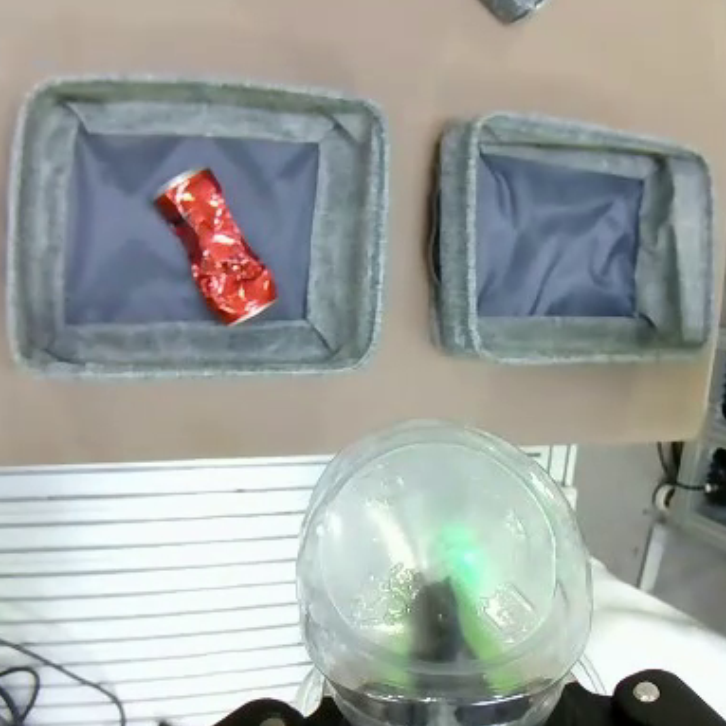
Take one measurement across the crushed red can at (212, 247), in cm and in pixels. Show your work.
Actual span ~ 4.5 cm
Opposite edges: (191, 260), (240, 231)
Apparent span = sqrt((240 - 191)**2 + (260 - 231)**2) = 57 px
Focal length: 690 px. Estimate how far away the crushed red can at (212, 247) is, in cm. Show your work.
Distance from the camera = focal length * actual span / apparent span = 690 * 4.5 / 57 = 54.5 cm
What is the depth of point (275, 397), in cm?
60.4
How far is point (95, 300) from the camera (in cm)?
51.6
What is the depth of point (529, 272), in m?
0.662
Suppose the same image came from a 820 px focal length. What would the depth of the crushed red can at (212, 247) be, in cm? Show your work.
Distance from the camera = focal length * actual span / apparent span = 820 * 4.5 / 57 = 64.7 cm
